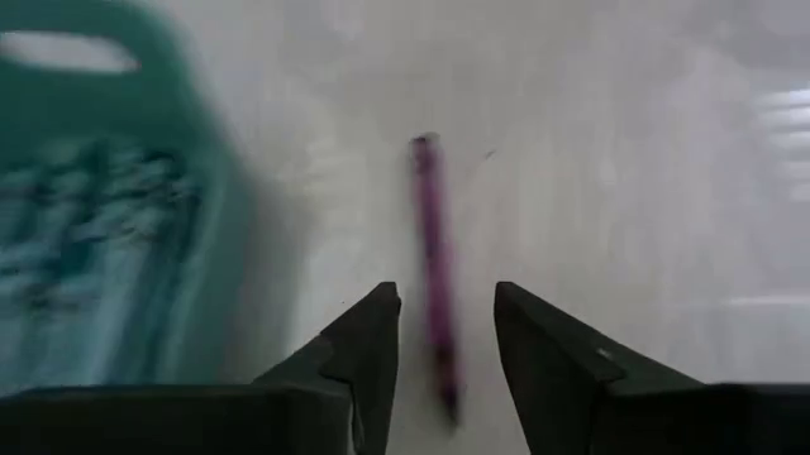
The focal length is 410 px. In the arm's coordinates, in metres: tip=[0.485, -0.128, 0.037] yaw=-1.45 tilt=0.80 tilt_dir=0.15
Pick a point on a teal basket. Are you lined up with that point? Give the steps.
Teal basket: pixel (63, 105)
Spot straight below the gripper: (443, 320)
Error right in the picture ≈ -0.125 m
Error up in the picture ≈ 0.067 m
Picture right, in the arm's axes = (cos(yaw), sin(yaw)) = (cos(-1.45), sin(-1.45)) = (0.121, -0.993)
Picture up, in the arm's axes = (-sin(yaw), cos(yaw)) = (0.993, 0.121)
Move = error right × picture right + error up × picture up = -0.125 × (0.121, -0.993) + 0.067 × (0.993, 0.121) = (0.051, 0.132) m
Goal = tip + move = (0.485, -0.128) + (0.051, 0.132) = (0.536, 0.004) m
Length of the move = √(0.051² + 0.132²) = 0.142 m
Lined up (within 0.02 m)? 0.142 ≥ 0.02, so no
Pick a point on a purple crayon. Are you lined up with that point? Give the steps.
Purple crayon: pixel (425, 151)
Spot straight below the gripper: (443, 320)
Error right in the picture ≈ -0.004 m
Error up in the picture ≈ 0.060 m
Picture right, in the arm's axes = (cos(yaw), sin(yaw)) = (cos(-1.45), sin(-1.45)) = (0.121, -0.993)
Picture up, in the arm's axes = (-sin(yaw), cos(yaw)) = (0.993, 0.121)
Move = error right × picture right + error up × picture up = -0.004 × (0.121, -0.993) + 0.060 × (0.993, 0.121) = (0.059, 0.011) m
Goal = tip + move = (0.485, -0.128) + (0.059, 0.011) = (0.544, -0.117) m
Length of the move = √(0.059² + 0.011²) = 0.060 m
Lined up (within 0.02 m)? 0.060 ≥ 0.02, so no
